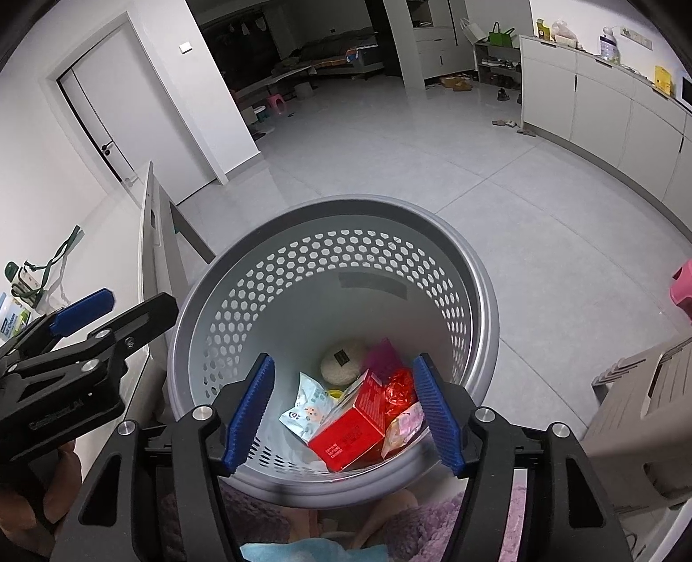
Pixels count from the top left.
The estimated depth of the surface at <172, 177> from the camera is 2.07 m.
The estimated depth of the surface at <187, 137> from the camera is 1.92 m.
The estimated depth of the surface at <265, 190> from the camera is 1.82 m.
